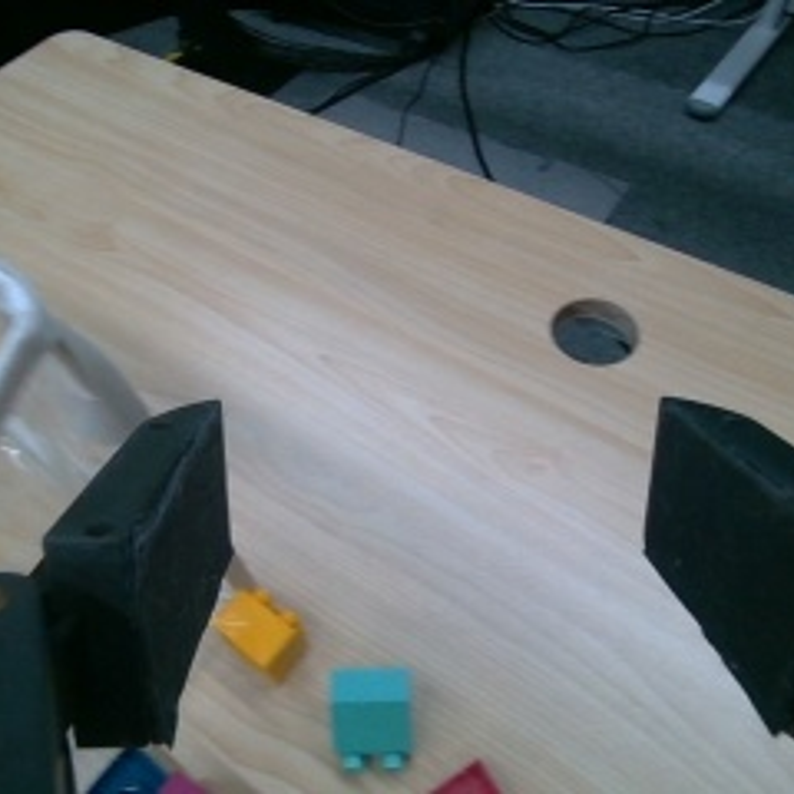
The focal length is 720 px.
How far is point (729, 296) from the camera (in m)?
0.422
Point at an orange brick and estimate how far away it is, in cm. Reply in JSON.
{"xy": [259, 633], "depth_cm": 29.4}
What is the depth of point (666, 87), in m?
1.615
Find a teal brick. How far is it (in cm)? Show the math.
Pixel: (368, 712)
Edges: (332, 721), (411, 721)
Apparent span = 411 - 332 = 79 px
Physical span: about 3.1 cm
Distance from the camera = focal length * physical span / apparent span = 720 * 3.1 / 79 = 28.3 cm
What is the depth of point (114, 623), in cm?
6.8
